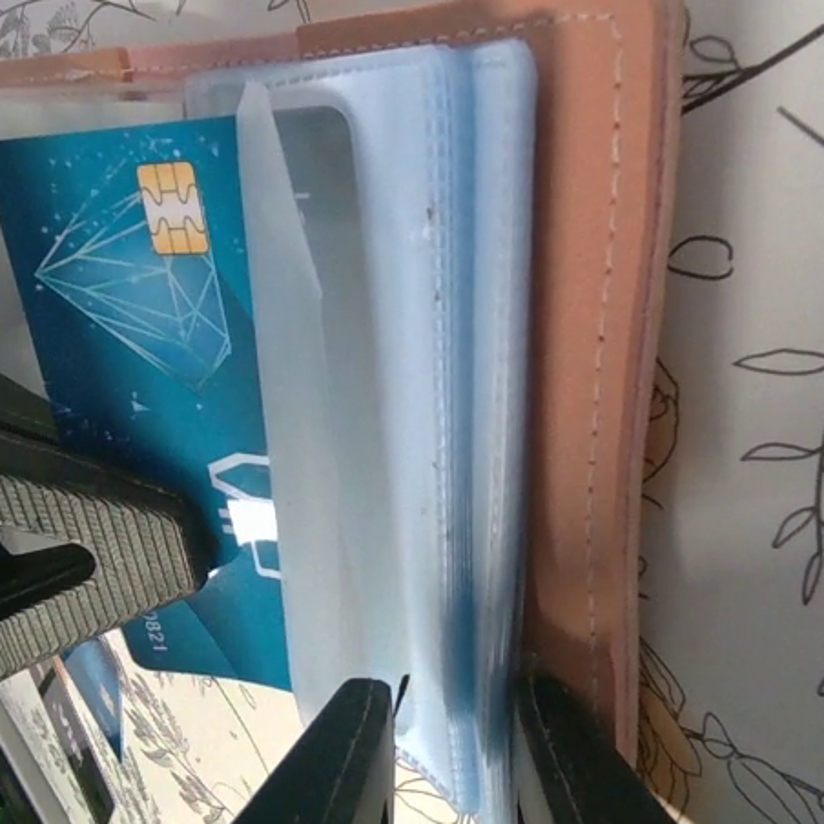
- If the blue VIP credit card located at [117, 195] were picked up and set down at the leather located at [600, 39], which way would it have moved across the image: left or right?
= right
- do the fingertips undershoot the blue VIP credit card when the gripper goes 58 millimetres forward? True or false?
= False.
